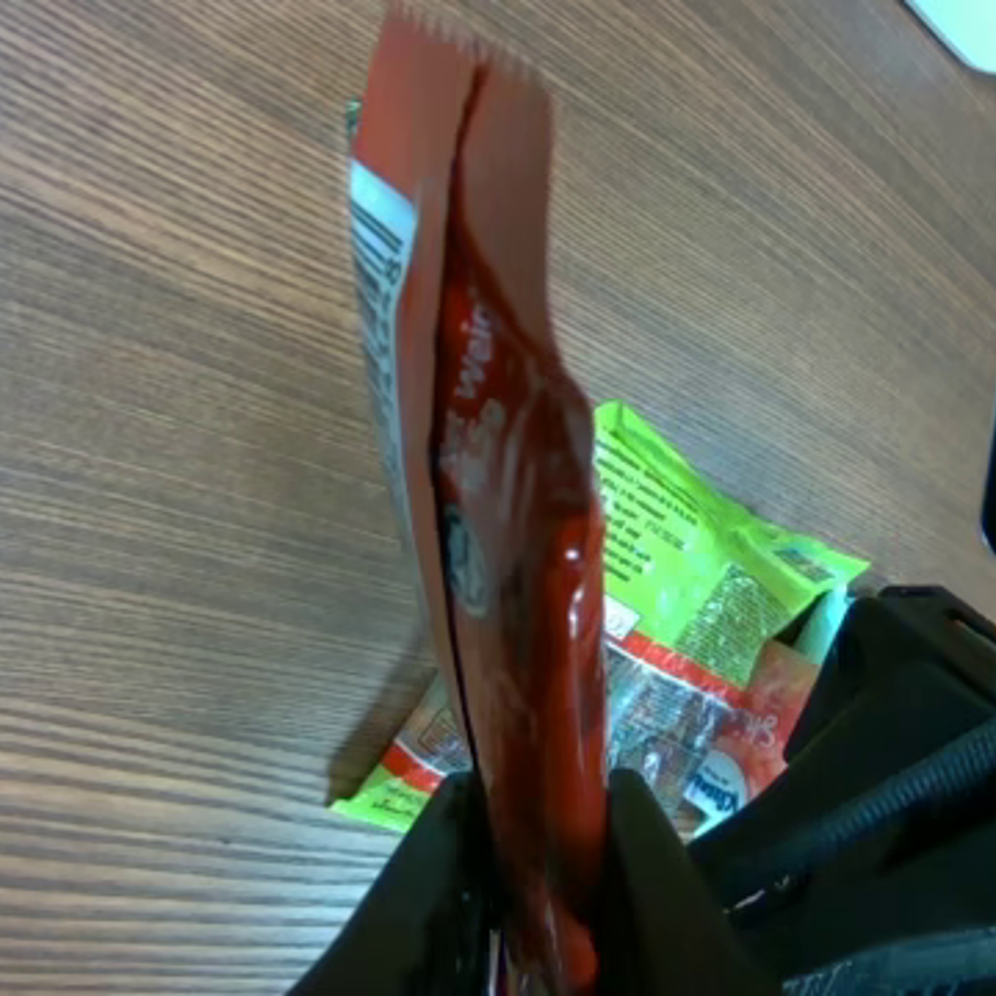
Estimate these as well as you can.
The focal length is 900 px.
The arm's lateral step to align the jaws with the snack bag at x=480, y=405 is 5 mm to the left.
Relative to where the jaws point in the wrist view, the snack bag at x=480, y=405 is 47 mm up.
